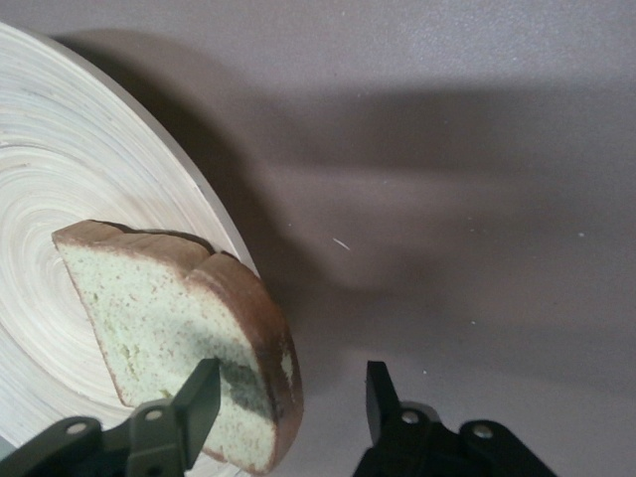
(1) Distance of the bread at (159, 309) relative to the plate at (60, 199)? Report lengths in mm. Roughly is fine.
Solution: About 106 mm, straight-line.
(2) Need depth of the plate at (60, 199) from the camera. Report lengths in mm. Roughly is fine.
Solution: It's about 219 mm away.
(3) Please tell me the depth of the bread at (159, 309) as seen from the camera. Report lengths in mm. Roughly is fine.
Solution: I'd estimate 171 mm.
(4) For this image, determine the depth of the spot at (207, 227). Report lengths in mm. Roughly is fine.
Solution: 160 mm from the camera.
